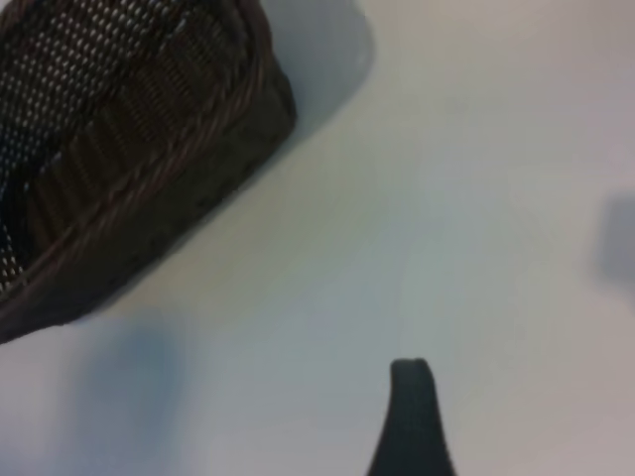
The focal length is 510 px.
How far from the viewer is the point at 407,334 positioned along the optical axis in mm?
185

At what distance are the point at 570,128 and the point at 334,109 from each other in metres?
0.102

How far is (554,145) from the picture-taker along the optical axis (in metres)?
0.187

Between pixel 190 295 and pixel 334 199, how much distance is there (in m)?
0.081

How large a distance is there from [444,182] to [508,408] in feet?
0.279

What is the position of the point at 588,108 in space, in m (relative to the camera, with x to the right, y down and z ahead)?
(0.097, -0.043, 0.186)

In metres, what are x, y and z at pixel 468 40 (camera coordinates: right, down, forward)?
(0.064, -0.081, 0.221)

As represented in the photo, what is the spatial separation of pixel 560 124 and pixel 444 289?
0.243 feet

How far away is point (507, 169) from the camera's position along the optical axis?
192 millimetres

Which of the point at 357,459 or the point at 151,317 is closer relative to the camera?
the point at 357,459

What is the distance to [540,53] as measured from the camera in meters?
0.203

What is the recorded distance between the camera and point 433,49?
0.228 metres

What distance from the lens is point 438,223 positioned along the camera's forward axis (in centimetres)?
19.6

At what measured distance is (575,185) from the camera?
179 mm

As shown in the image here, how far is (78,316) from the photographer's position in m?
0.251

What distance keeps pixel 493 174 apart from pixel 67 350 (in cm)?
22.0

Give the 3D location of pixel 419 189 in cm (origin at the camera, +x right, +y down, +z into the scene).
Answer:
(4.0, -1.5, 20.5)

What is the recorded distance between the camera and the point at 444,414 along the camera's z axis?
0.559 feet

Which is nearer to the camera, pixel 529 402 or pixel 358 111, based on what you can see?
pixel 529 402

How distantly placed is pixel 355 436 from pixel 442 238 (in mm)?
78
